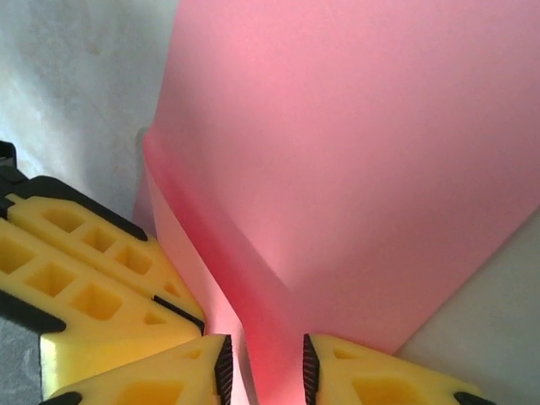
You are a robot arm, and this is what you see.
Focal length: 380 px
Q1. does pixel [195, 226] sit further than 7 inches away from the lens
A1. Nope.

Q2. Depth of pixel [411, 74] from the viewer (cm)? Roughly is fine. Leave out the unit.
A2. 7

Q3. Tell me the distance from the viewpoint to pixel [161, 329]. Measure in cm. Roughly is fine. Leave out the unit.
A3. 9

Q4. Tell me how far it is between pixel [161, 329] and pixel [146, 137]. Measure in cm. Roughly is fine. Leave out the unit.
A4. 7

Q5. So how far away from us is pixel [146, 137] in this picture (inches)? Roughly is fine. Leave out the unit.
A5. 5

